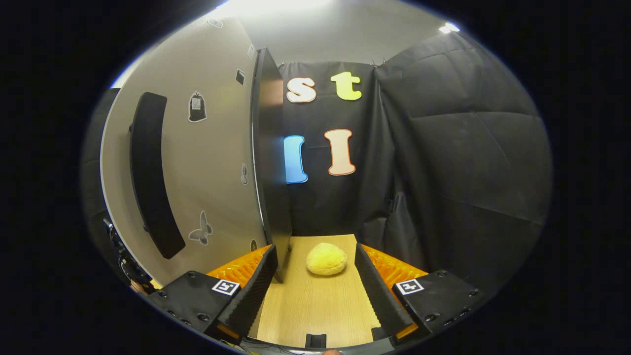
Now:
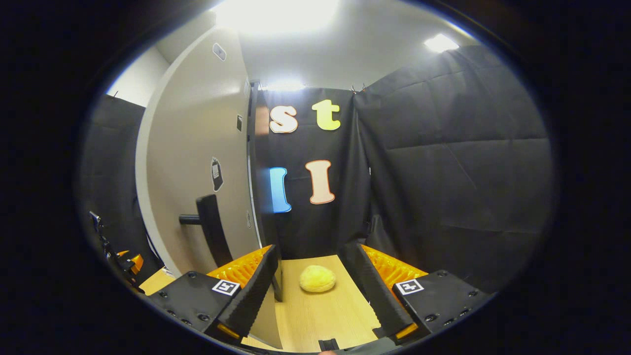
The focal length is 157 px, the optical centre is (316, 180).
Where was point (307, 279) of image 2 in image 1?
[314, 259]
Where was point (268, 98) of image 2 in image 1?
[284, 71]
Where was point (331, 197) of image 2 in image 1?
[351, 169]
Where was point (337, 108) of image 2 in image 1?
[357, 80]
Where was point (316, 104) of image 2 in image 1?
[335, 75]
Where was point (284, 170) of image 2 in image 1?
[301, 139]
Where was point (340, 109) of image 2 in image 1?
[361, 81]
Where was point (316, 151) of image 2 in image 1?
[336, 120]
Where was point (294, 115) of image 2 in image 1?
[312, 86]
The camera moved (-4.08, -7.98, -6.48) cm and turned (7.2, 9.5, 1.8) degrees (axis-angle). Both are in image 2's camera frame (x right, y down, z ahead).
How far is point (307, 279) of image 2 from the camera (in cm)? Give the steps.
Match in image 1: (314, 259)
Lens distortion: too large to triangulate
Depth by eye ≈ 52.8 cm
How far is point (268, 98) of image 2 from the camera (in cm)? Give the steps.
Match in image 1: (284, 71)
Lens distortion: too large to triangulate
Depth by eye ≈ 91.7 cm
